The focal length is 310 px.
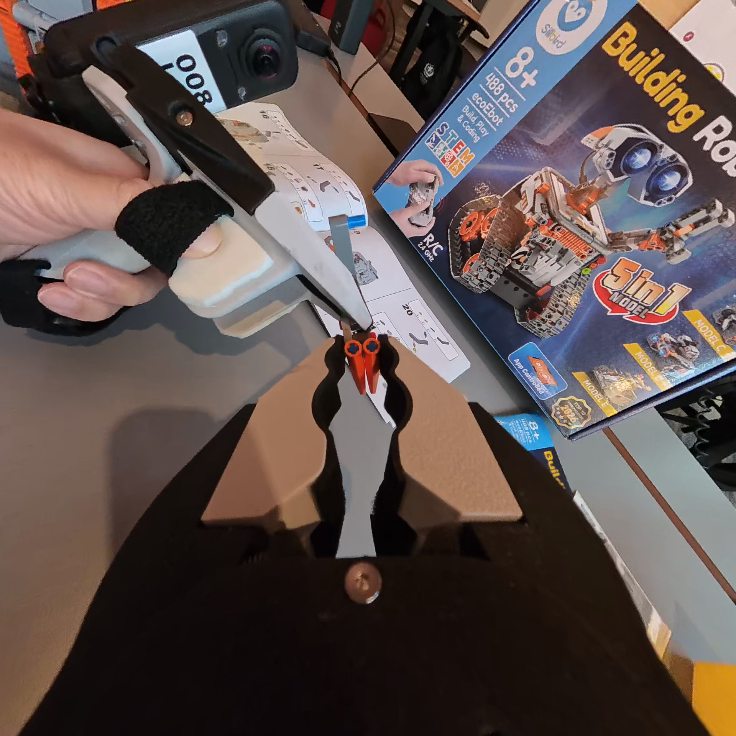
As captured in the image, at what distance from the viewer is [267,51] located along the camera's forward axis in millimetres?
162

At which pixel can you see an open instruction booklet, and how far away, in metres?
(418, 318), 0.303 metres

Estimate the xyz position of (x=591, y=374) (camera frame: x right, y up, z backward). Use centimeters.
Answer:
(19.5, -0.6, -27.0)

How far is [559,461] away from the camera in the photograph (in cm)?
29.9

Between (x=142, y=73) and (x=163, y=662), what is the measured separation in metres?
0.171

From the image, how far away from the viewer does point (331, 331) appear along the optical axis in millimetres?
243

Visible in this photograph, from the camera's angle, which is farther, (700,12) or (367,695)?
(700,12)

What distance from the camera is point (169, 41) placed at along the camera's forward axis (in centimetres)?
14.1

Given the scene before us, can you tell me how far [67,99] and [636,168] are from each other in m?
0.353

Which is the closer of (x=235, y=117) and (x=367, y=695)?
(x=367, y=695)

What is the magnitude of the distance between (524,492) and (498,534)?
0.013 meters

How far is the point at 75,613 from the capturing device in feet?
0.402

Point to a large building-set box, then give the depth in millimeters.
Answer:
[577, 223], 255 millimeters

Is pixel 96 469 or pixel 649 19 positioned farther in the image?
pixel 649 19

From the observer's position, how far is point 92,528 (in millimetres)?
136

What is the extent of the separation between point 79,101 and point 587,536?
0.244m

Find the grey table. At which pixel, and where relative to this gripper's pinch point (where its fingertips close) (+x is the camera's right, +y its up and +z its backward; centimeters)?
[119,398], offset (-12.8, -2.9, -0.8)

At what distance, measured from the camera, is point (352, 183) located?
319 mm

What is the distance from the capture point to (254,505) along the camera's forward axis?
6.6 centimetres

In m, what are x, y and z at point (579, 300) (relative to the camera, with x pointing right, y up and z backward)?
(0.180, 0.058, -0.264)

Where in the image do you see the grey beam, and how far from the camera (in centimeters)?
(340,243), 13.5 centimeters
